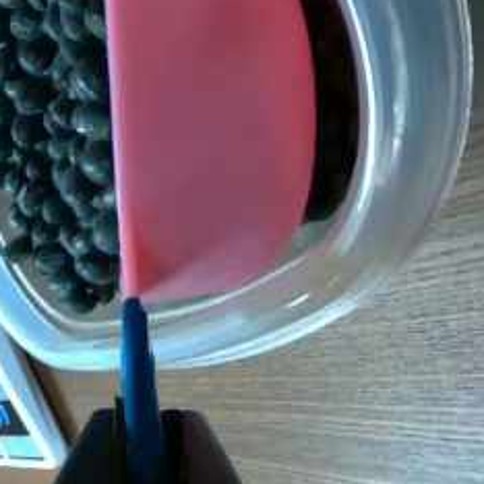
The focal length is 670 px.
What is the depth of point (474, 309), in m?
0.16
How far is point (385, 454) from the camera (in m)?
0.20
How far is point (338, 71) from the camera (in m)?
0.12
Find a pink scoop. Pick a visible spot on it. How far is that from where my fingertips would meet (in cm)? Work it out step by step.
Where the fingertips would meet: at (150, 443), depth ≈ 9.5 cm
Pink scoop: at (212, 83), depth ≈ 11.1 cm
Forward = object depth - fingertip depth = 11.1 - 9.5 = 1.6 cm
Right of the fingertips ≈ 1.0 cm
Down from the fingertips ≈ -5.4 cm
Straight-line distance = sqrt(forward^2 + right^2 + down^2) = sqrt(1.6^2 + 1.0^2 + (-5.4)^2) = 5.7 cm
